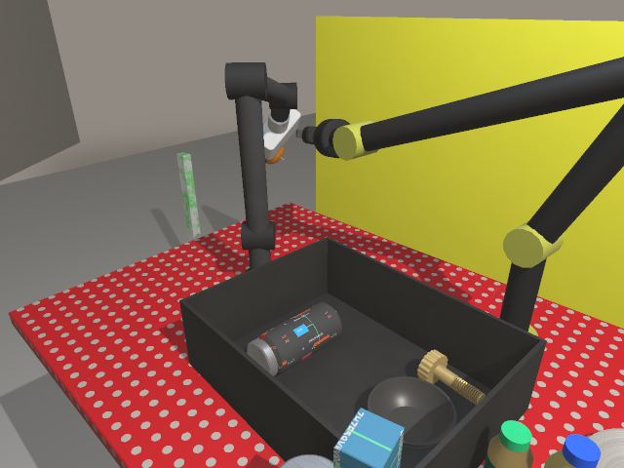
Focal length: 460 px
How far would I have to move to get from the bolt at pixel [439, 371] to pixel [106, 294] in a straight line? Answer: 63.3 cm
How far would I have to move to get from the bowl at pixel [414, 409] to the jar at pixel [295, 338] in a straight line? Answer: 19.3 cm
How far would I have to move to get from pixel [243, 260] to the bottle at pixel [510, 448] in a straight line? Answer: 66.3 cm
